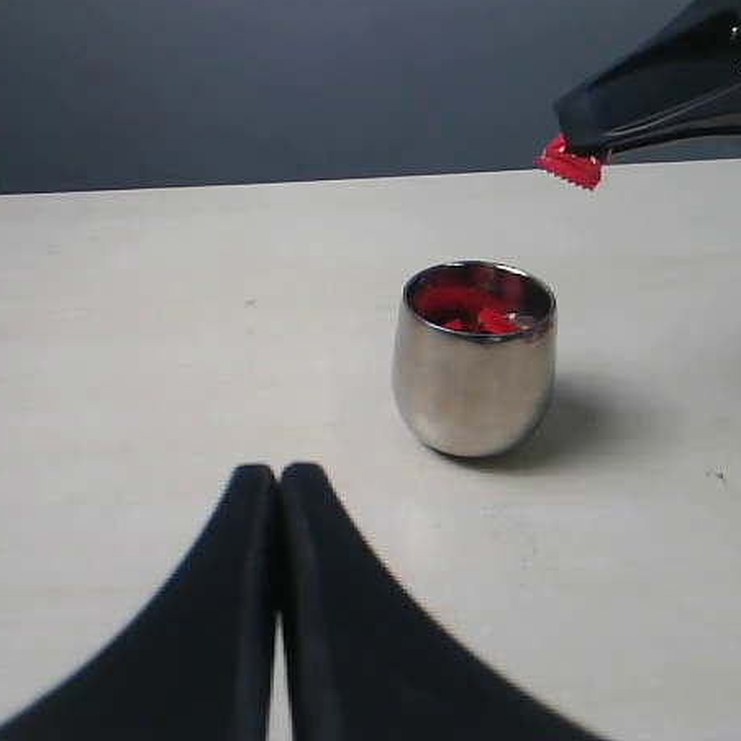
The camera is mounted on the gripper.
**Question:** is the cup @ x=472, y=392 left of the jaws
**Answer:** No

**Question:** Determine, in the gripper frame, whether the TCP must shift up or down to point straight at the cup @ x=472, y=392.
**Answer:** Move down.

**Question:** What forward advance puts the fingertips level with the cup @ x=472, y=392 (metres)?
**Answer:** Roughly 0.239 metres ahead of the tips.

